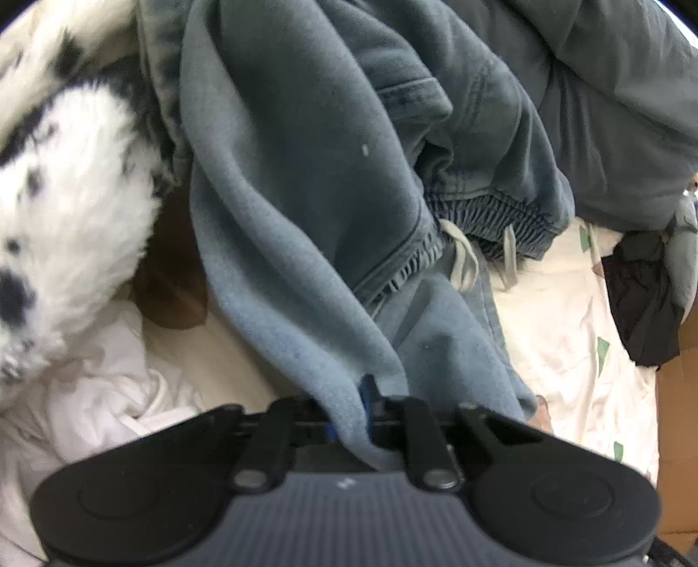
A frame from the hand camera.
Find the distance between the blue-grey sweatpants at pixel 306,196 and the camera. Answer: I'd say 4.7 inches.
Tell me if the surface at 190,259 is farther away than the surface at 497,524. Reply YES or NO. Answer: YES
What depth would a depth sensor at the camera report for the surface at 295,100? Answer: The surface at 295,100 sits about 3.5 inches away.
Find the distance between the surface at 329,217 and the camera. Answer: I'd say 5.1 inches.
If I'm looking through this camera, how far away is the surface at 597,303? Answer: Close to 15.3 inches.
Between the blue-grey sweatpants at pixel 306,196 and the surface at 329,217, how far is it? Answer: 0.6 inches
Find the depth of the surface at 145,279. Answer: Maybe 6.5 inches.
